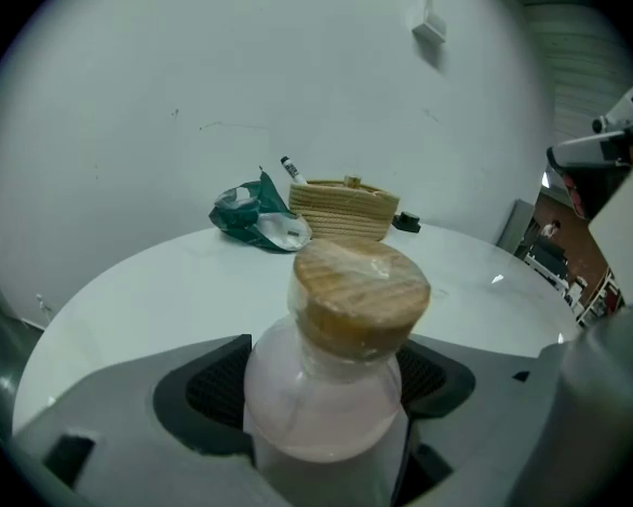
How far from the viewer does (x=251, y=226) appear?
0.682 ft

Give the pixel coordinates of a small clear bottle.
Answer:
(331, 381)

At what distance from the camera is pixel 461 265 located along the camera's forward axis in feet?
0.89

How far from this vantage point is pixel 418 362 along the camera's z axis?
0.07 m

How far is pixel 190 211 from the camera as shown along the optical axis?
312 millimetres

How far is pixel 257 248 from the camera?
0.24 m

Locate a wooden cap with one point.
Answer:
(359, 288)

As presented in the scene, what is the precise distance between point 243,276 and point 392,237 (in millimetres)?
298

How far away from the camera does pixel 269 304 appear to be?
6.02 inches

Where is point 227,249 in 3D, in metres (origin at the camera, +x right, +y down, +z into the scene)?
(-0.132, -0.007, 0.226)

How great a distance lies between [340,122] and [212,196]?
0.32 m

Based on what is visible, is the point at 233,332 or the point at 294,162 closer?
the point at 233,332

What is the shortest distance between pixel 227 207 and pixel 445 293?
321 mm

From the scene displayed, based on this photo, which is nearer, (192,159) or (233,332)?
(233,332)

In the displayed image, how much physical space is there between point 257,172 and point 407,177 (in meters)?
0.39

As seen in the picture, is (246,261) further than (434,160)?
No

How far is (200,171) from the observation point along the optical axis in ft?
0.92

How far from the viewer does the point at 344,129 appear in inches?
11.90

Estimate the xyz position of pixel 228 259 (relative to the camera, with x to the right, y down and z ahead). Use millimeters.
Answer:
(-118, 8, 205)
